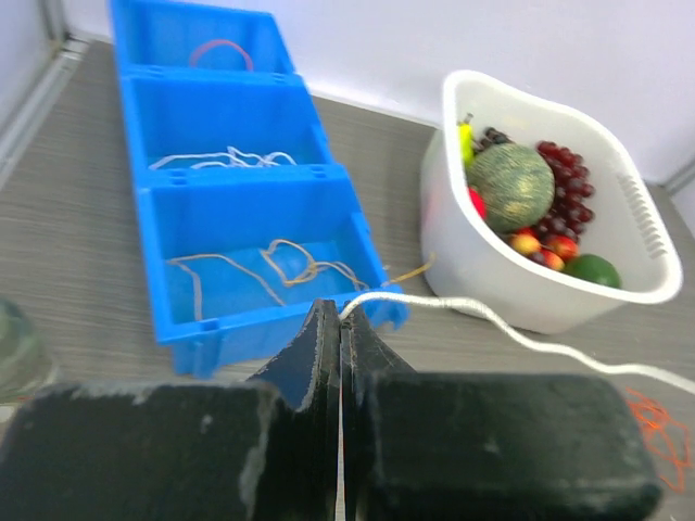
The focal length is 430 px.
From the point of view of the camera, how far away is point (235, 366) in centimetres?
40.6

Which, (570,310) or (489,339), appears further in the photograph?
(489,339)

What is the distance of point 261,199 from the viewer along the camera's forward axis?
0.422 metres

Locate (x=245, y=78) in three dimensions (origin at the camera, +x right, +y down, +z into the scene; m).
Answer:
(-0.119, -0.213, 0.491)

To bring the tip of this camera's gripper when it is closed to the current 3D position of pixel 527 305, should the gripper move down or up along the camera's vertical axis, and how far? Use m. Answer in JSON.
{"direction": "down", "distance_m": 0.030}

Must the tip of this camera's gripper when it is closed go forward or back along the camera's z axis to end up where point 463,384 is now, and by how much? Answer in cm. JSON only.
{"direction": "back", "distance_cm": 11.4}

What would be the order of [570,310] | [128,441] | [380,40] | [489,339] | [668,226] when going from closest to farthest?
1. [128,441]
2. [570,310]
3. [489,339]
4. [380,40]
5. [668,226]

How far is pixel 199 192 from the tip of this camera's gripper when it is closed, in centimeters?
28.2

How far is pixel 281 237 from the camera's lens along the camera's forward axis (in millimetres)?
486

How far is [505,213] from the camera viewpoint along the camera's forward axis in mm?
554

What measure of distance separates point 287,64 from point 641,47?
1.880 feet

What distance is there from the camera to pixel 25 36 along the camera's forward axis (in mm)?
557

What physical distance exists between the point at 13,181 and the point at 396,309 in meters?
0.425

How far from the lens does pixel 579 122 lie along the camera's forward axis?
62.5cm

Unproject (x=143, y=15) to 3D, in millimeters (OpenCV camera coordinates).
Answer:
(-257, -310, 529)

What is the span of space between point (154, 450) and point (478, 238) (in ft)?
1.329

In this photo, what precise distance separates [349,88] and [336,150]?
163 millimetres

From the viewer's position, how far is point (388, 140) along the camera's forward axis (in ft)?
2.262

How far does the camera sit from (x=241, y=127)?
20.81 inches

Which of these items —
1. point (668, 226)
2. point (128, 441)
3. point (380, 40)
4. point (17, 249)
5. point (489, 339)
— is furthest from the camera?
point (668, 226)

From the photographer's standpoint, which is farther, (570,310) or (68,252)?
(570,310)

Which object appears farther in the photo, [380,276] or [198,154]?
[198,154]

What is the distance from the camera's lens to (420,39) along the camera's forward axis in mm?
666

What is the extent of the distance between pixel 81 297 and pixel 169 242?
0.309 feet

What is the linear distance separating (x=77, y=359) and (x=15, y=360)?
105 mm

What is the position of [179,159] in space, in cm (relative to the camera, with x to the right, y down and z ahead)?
(-20.9, -12.8, 52.4)

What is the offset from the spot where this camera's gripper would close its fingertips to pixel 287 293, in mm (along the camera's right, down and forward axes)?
(-63, 15, 315)
